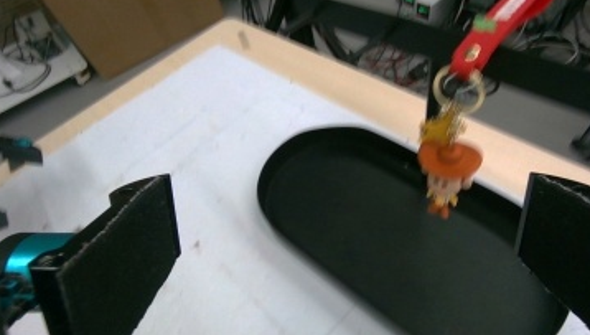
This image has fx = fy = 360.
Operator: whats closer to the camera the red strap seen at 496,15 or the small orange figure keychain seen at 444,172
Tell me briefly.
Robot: I'd say the red strap.
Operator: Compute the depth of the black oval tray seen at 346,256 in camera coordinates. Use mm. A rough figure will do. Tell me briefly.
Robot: It's roughly 336 mm from the lens.
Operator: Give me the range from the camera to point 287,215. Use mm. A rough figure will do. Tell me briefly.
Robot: 378 mm, roughly.
